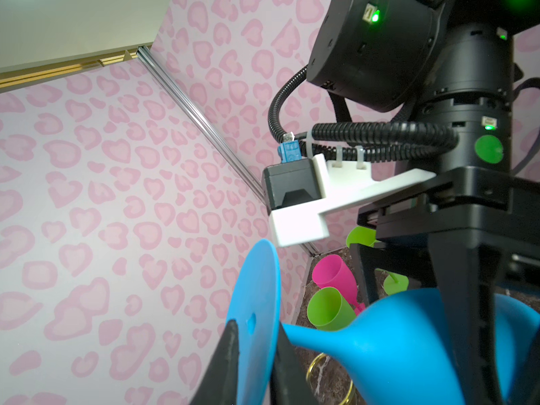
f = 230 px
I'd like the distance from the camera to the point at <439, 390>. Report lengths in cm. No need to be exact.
Looks like 10 centimeters.
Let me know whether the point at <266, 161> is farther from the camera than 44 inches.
No.
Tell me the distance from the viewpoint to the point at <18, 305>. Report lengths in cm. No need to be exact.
About 37 centimeters.
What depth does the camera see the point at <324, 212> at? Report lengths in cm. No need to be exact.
About 13 centimeters from the camera.
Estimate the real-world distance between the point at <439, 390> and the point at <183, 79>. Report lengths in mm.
899 millimeters or so.
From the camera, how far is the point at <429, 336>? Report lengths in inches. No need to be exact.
That's 4 inches.
